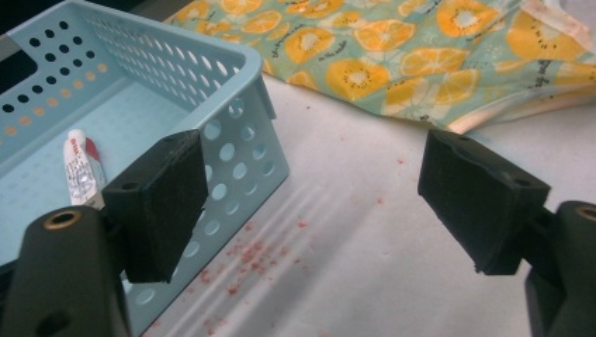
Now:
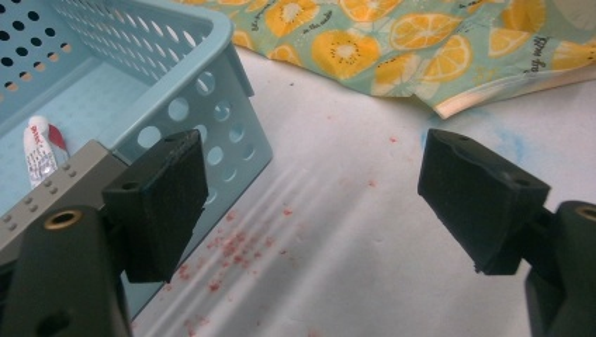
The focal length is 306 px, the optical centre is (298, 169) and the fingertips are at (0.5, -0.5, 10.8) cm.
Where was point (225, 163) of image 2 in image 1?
[248, 178]
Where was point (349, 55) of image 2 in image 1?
[360, 81]
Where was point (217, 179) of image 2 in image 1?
[239, 192]
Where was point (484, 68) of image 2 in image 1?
[491, 87]
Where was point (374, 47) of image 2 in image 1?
[384, 74]
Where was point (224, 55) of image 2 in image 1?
[254, 84]
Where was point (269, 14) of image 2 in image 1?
[288, 43]
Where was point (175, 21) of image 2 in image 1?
[208, 52]
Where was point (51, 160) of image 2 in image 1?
[88, 170]
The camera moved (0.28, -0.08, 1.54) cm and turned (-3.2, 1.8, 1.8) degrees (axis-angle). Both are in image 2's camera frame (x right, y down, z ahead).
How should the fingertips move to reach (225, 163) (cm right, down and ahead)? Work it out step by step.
In image 1: (248, 178)
Lens distortion: small
Without the rotation = (248, 178) rotated by (3.2, -1.8, -1.8) degrees = (238, 163)
Parallax in x = 238 - 225 = 13 px
Pixels from centre = 238 - 298 = -60 px
Depth = (focal length × move right - pixels from centre × move ahead) / parallax = (306 × 0.28 - (-60) × 1.54) / 13 = (85.68 - (-92.4)) / 13 = 178.08 / 13 = 13.7 cm
Right of the camera = (x - centre x) × depth / focal length = (225 - 298) × 13.7 / 306 = -3.3 cm
Down from the camera = (y - centre y) × depth / focal length = (163 - 169) × 13.7 / 306 = -0.3 cm
From the fingertips = (right, down, depth) - fingertips = (-3.3, -0.3, 13.7) - (0.5, -0.5, 10.8) = (-3.8, 0.2, 2.9) cm
Between the fingers? no
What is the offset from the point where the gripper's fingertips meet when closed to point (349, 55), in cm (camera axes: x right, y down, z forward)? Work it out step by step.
In image 1: (360, 81)
Lens distortion: small
Without the rotation = (360, 81) rotated by (3.2, -1.8, -1.8) degrees = (348, 61)
Parallax in y = 61 - 55 = 6 px, too small to triangulate
Depth ≈ 19.8 cm
Right of the camera = (x - centre x) × depth / focal length = (349 - 298) × 19.8 / 306 = 3.3 cm
Down from the camera = (y - centre y) × depth / focal length = (55 - 169) × 19.8 / 306 = -7.4 cm
From the fingertips = (right, down, depth) - fingertips = (3.3, -7.4, 19.8) - (0.5, -0.5, 10.8) = (2.8, -6.9, 9.0) cm
Between the fingers? no
